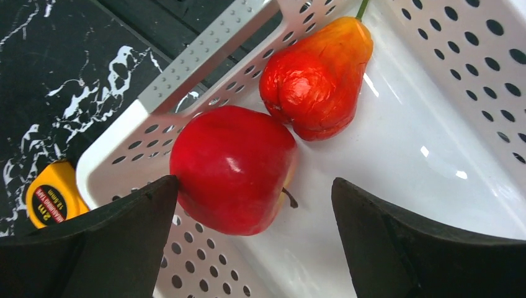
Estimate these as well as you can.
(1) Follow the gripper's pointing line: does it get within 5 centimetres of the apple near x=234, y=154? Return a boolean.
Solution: true
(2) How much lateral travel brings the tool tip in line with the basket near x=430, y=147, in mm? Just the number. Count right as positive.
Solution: +118
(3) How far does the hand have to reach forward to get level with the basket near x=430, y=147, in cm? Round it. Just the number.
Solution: 3
